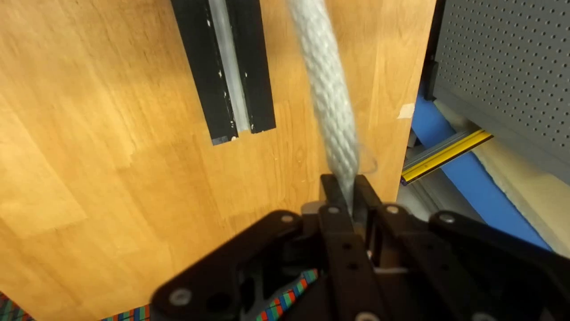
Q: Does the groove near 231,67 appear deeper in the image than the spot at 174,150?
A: no
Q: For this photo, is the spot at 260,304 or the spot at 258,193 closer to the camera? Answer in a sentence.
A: For the spot at 260,304 versus the spot at 258,193, closer to the camera is the spot at 260,304.
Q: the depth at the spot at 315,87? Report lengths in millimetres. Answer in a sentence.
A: The camera is separated from the spot at 315,87 by 148 mm.
